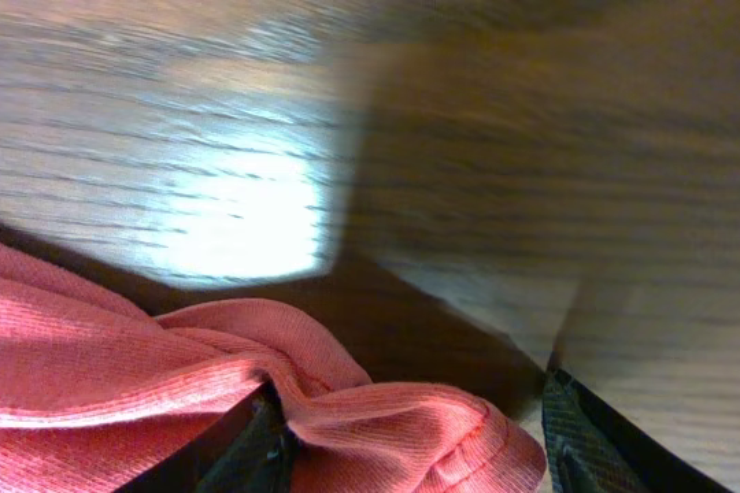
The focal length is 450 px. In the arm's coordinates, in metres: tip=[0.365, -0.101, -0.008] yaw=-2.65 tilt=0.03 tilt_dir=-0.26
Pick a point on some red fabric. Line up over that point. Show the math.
Red fabric: pixel (111, 381)
Where the gripper would land: (415, 407)
Gap right in the picture ≈ -0.057 m
Gap up in the picture ≈ 0.011 m
Picture right, in the arm's axes = (cos(yaw), sin(yaw)) = (cos(-2.65), sin(-2.65)) = (-0.882, -0.472)
Picture up, in the arm's axes = (-sin(yaw), cos(yaw)) = (0.472, -0.882)
Move = gap right * picture right + gap up * picture up = -0.057 * (-0.882, -0.472) + 0.011 * (0.472, -0.882) = (0.055, 0.017) m
Target = tip + move = (0.365, -0.101) + (0.055, 0.017) = (0.420, -0.084) m
Length of the move = sqrt(0.055^2 + 0.017^2) = 0.058 m
Already lined up (within 0.02 m)? 0.058 >= 0.02, so no
